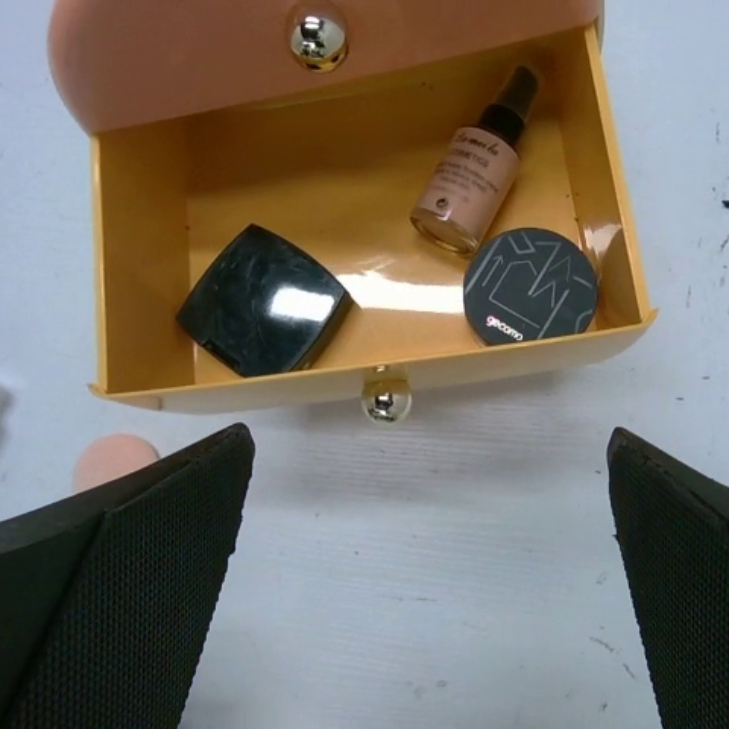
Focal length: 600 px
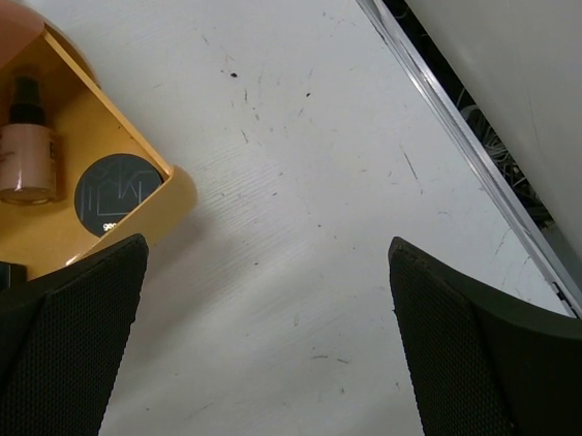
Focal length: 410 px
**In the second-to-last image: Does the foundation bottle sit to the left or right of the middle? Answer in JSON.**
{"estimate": "right"}

